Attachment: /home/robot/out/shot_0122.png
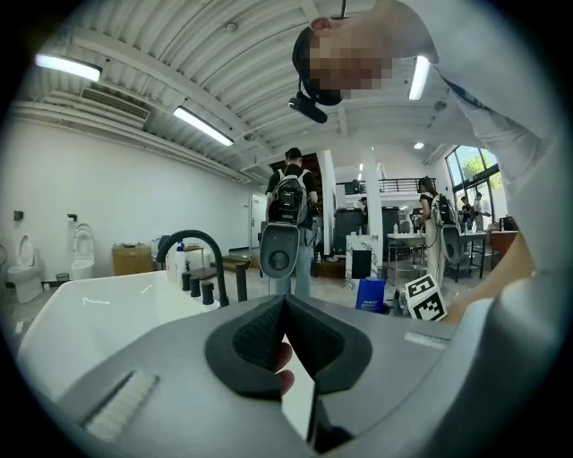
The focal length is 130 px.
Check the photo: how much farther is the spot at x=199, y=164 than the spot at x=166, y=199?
roughly 0.46m

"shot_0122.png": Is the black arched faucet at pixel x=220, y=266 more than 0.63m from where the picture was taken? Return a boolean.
false

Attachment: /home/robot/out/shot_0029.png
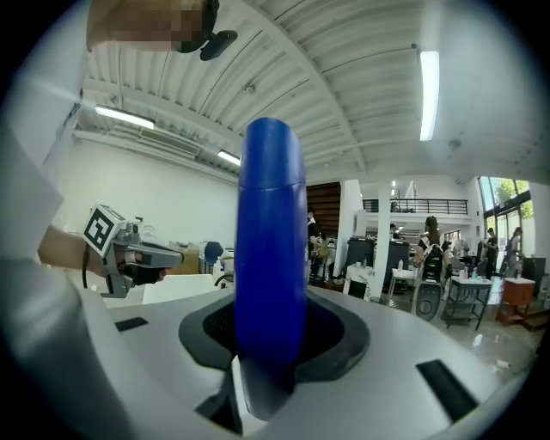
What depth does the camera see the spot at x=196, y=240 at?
roughly 3.15m

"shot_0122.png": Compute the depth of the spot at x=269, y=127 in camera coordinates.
roughly 2.27m

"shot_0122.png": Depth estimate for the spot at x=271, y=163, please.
roughly 3.25m

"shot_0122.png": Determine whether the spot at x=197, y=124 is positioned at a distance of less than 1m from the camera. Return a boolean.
false

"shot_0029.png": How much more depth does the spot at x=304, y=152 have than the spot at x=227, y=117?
roughly 0.78m

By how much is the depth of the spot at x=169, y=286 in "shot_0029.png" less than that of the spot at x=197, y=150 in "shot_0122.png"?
1.64m

